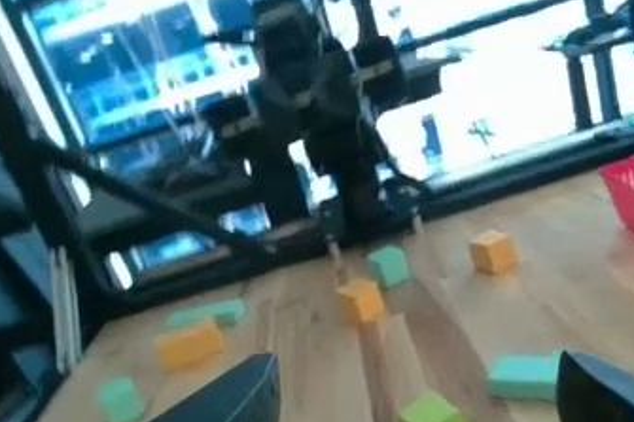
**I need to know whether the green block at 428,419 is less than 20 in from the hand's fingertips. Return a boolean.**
true

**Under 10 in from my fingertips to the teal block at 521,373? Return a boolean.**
false

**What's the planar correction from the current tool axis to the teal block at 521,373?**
right: 3.5 in, down: 5.8 in

